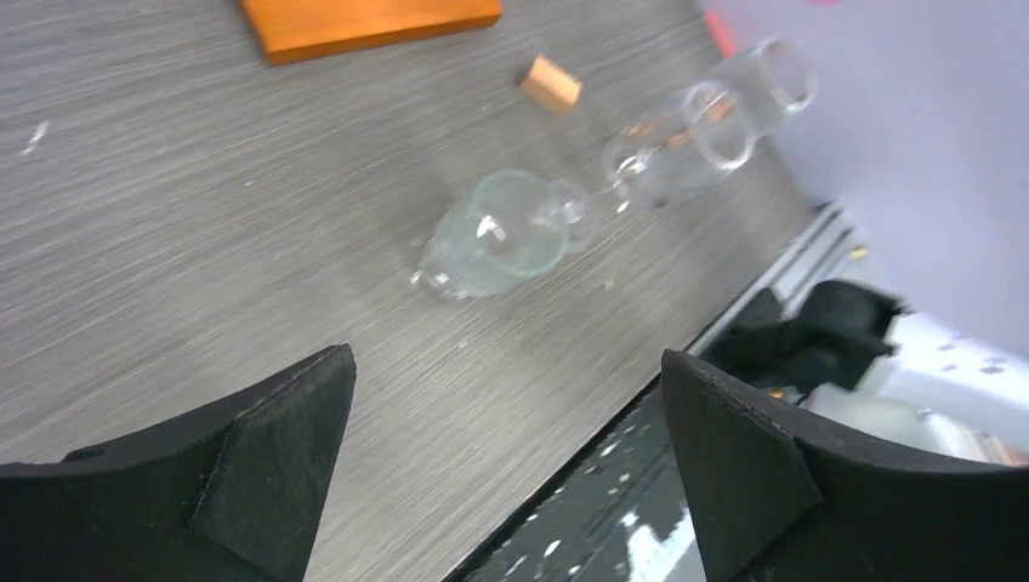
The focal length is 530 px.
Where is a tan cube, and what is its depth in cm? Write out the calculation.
Pixel: (551, 85)
Edges: (529, 71), (574, 103)
Apparent span = sqrt((574 - 529)^2 + (103 - 71)^2) = 55 px
Real span: about 5.0 cm
Distance = focal length * real span / apparent span = 530 * 5.0 / 55 = 48.2 cm
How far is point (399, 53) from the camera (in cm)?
43.5
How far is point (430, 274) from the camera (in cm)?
38.7
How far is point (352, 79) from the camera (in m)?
0.41
